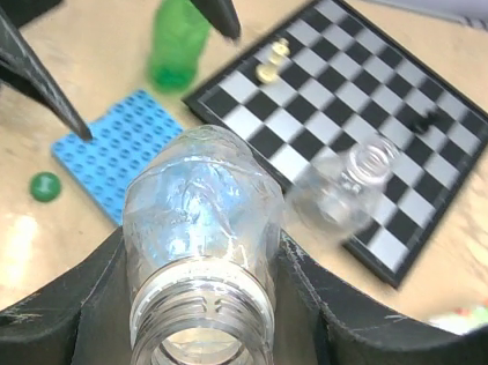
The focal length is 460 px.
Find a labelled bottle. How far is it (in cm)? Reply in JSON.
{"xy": [333, 199], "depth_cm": 34.0}
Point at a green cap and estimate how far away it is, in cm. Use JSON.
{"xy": [45, 186], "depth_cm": 45.0}
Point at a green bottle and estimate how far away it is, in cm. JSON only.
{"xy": [179, 28], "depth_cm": 45.6}
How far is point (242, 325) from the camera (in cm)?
11.0
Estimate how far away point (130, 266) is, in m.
0.122
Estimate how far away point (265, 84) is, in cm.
55.7
